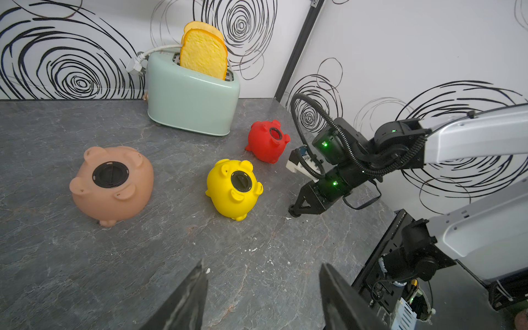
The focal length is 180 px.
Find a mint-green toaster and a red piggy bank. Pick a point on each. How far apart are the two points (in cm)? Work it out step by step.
Mint-green toaster: at (191, 101), depth ≈ 47.0 cm
Red piggy bank: at (268, 141), depth ≈ 51.3 cm
Difference in the image plane ≈ 21.7 cm
Depth difference = 51.3 - 47.0 = 4.3 cm
Distance = √(difference in the image plane² + depth difference²) = √(21.7² + 4.3²) = 22.1 cm
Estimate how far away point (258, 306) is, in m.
0.32
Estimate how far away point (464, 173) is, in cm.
54.7
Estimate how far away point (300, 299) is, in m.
0.35
